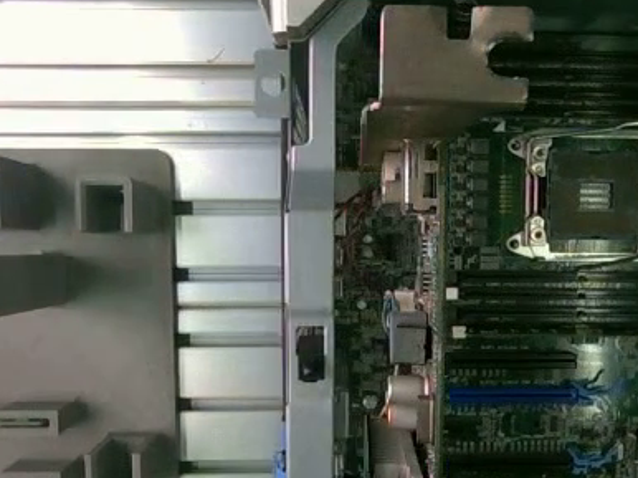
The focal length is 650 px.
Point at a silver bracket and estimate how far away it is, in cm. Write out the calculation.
Location: (268, 63)
Endpoints: (272, 50), (272, 118)
Size in the image = 118 - 50 = 68 px
Physical size: about 2.4 cm
Depth = focal length * physical size / size in the image = 650 * 2.4 / 68 = 22.9 cm
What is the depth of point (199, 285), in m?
0.39
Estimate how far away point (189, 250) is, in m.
0.39
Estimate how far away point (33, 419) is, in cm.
36.6
